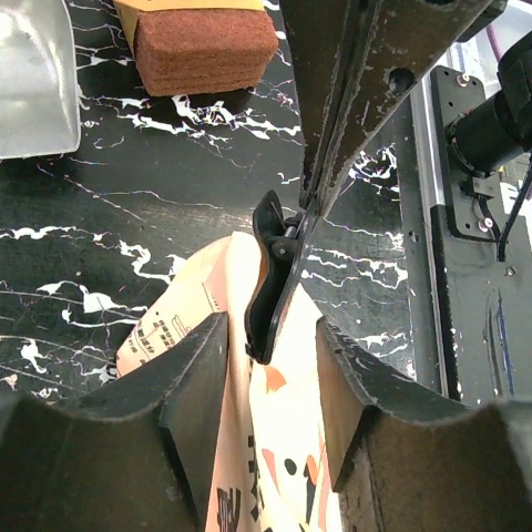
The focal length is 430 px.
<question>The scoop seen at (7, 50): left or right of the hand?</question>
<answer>left</answer>
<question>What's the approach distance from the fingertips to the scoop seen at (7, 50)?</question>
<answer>23.2 centimeters</answer>
